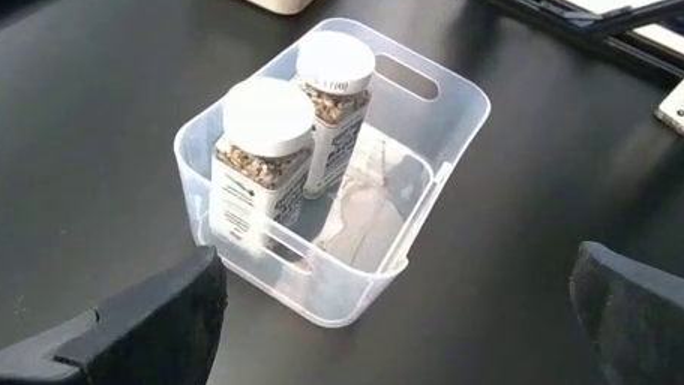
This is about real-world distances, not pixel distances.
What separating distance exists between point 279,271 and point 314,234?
7.3cm

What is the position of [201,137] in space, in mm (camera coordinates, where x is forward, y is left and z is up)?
(276, 79, 31)

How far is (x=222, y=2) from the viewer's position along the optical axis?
1.669 feet

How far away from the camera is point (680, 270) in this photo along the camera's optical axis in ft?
1.378

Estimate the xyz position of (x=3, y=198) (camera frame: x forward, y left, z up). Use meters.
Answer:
(0.312, 0.216, -0.004)

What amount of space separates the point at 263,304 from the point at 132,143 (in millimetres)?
162

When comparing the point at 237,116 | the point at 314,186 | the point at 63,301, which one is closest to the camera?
the point at 237,116

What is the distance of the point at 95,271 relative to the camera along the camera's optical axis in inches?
11.65

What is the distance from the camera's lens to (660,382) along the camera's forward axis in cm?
7.8

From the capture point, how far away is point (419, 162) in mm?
418

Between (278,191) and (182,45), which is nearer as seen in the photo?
(278,191)

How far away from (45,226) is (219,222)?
119mm

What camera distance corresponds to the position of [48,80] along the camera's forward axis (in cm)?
38.3

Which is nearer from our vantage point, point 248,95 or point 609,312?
point 609,312

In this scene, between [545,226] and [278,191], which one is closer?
[278,191]

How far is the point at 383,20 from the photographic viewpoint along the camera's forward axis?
1.856 ft

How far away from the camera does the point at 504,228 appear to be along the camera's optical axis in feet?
1.313

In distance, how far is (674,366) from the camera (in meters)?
0.075

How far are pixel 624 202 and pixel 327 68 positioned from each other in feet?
1.127

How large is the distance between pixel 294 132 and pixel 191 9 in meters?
0.314

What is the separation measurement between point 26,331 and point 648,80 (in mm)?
731

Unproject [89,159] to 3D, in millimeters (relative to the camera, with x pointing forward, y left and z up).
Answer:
(346, 179, 24)

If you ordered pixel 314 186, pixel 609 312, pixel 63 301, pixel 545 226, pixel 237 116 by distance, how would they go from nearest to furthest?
pixel 609 312 < pixel 237 116 < pixel 63 301 < pixel 314 186 < pixel 545 226
